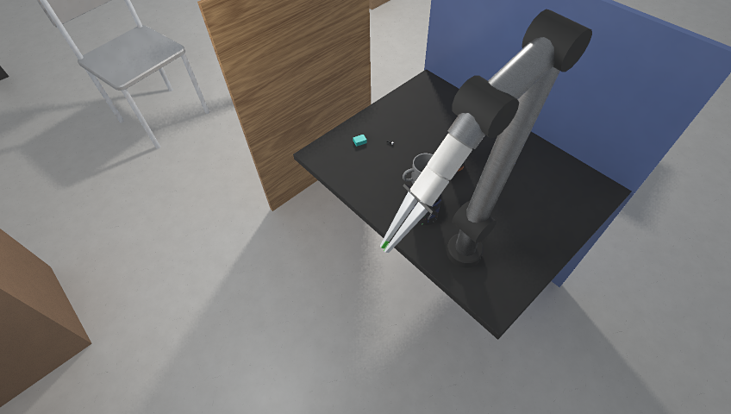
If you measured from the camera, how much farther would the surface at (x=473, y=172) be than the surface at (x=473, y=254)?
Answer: Approx. 0.23m
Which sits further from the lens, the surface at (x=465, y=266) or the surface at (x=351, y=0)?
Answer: The surface at (x=351, y=0)
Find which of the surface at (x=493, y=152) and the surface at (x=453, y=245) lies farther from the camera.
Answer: The surface at (x=453, y=245)
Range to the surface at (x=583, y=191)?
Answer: Approx. 1.38m
